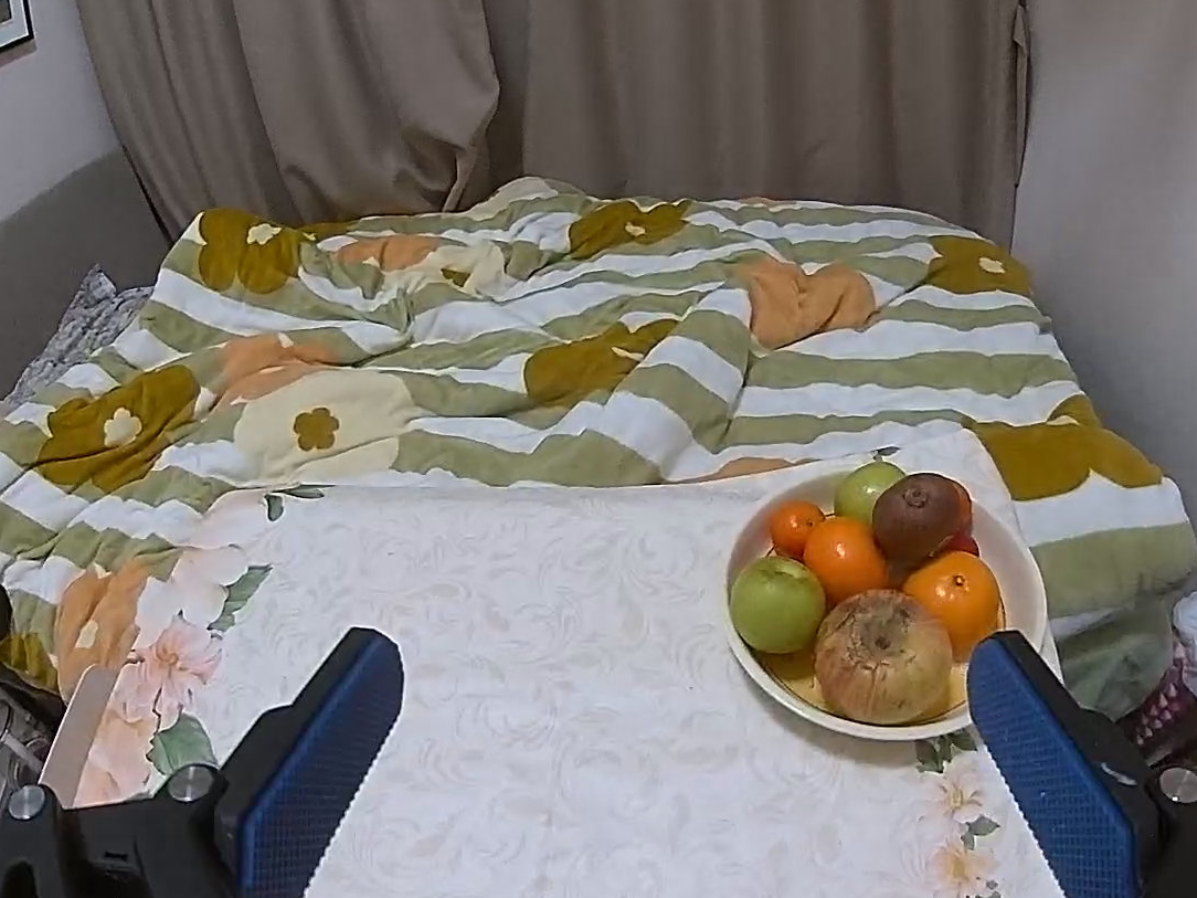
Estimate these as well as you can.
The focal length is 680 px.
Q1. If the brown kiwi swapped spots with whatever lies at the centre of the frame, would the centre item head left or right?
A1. right

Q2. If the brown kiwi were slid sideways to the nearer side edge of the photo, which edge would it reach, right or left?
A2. right

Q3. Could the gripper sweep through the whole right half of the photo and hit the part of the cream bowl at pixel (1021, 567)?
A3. yes

